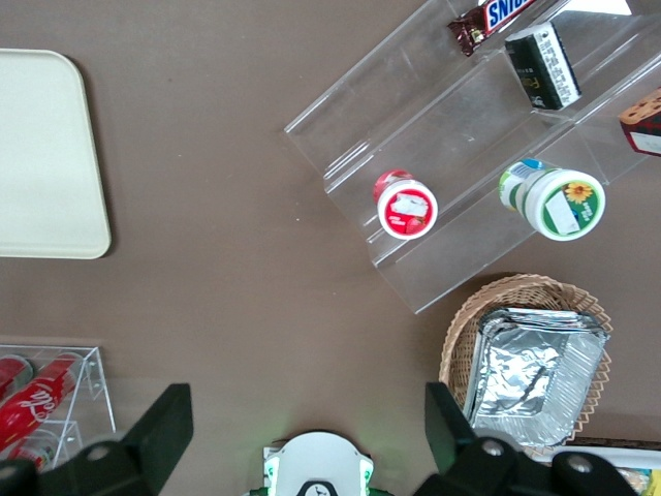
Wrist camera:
1. The gripper needs to line up with the green gum near [558, 202]; what side-to-side move does that take (millimetres)?
180 mm to the right
2. If we only count the gripper's forward direction, how far is the green gum near [558, 202] from the fingertips (millimetres)?
~159 mm
3. how about the green gum near [558, 202], up or down from the tool axis in the gripper cam?
up
